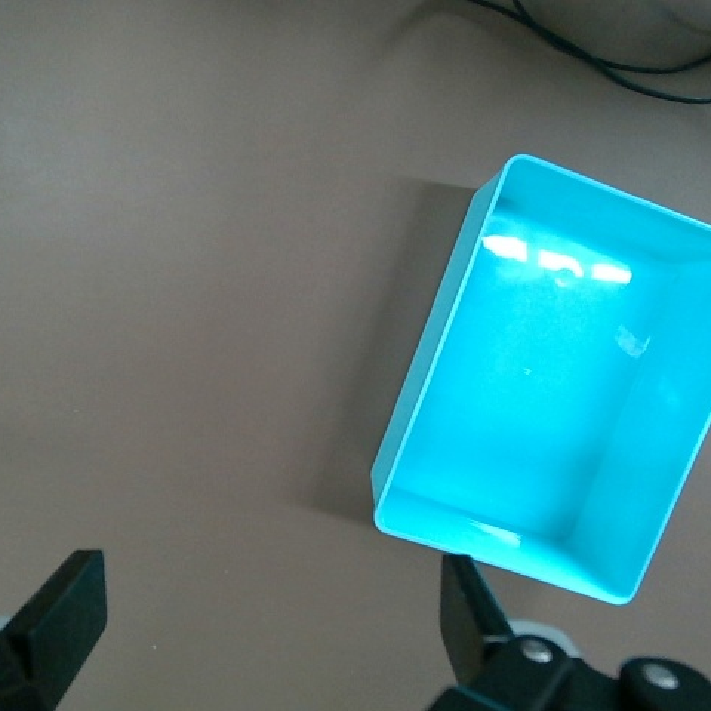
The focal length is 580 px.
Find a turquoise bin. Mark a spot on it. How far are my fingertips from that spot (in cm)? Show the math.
Where the fingertips would meet: at (278, 566), depth: about 16.4 cm
Turquoise bin: at (594, 311), depth: about 55.7 cm
Ahead = object depth - fingertip depth = 55.7 - 16.4 = 39.3 cm
Right of the fingertips: about 28.3 cm
Down from the fingertips: about -10.5 cm
Total distance = sqrt(ahead^2 + right^2 + down^2) = sqrt(39.3^2 + 28.3^2 + (-10.5)^2) = 49.6 cm
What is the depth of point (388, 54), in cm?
51.7
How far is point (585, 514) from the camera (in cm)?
57.5
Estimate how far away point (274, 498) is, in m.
0.565
